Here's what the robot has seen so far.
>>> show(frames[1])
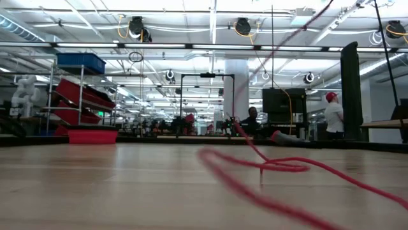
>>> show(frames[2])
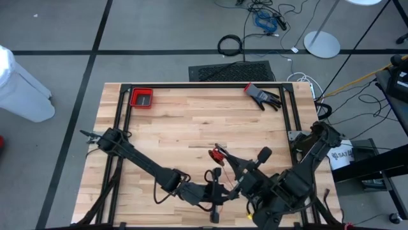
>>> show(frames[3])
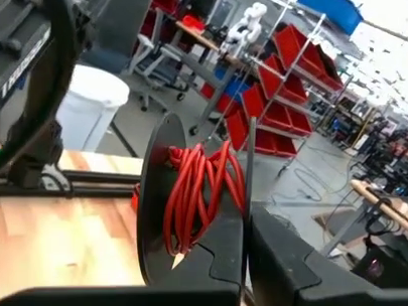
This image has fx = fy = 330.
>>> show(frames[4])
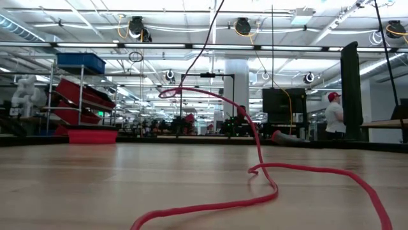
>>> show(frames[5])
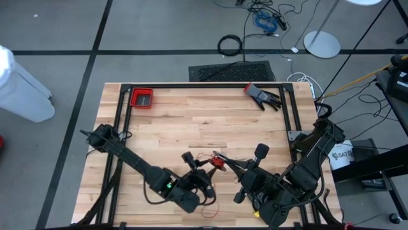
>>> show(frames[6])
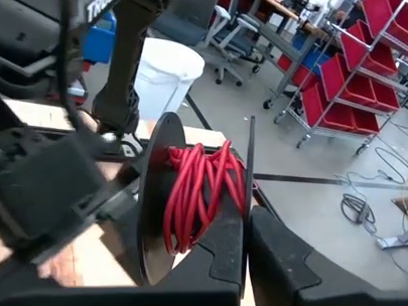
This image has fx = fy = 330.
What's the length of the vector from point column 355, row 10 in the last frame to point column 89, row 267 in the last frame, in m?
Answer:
Approximately 3.42 meters.
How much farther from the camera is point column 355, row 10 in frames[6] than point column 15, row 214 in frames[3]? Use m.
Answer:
2.50 meters.
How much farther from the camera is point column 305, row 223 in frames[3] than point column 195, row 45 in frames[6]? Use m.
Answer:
0.46 meters.
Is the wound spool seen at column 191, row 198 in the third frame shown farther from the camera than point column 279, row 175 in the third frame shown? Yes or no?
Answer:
No.
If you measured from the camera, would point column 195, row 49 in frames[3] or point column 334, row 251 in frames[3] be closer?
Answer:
Point column 334, row 251 in frames[3].
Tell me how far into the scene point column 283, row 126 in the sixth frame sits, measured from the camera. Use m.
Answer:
Approximately 3.54 meters.
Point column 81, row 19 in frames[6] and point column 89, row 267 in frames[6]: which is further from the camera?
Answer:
Point column 89, row 267 in frames[6].
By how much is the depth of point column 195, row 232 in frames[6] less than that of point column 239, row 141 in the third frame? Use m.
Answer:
3.26 meters.
